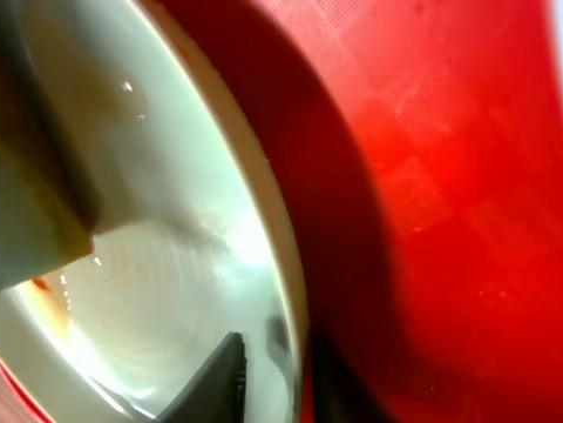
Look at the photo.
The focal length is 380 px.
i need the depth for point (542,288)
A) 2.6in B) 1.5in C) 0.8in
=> A) 2.6in
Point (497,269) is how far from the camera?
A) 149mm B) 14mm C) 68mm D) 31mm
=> C) 68mm
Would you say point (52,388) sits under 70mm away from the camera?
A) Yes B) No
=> B) No
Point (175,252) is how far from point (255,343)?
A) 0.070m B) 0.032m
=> B) 0.032m
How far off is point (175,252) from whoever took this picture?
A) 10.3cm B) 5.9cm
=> A) 10.3cm
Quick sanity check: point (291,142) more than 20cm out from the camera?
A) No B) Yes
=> A) No
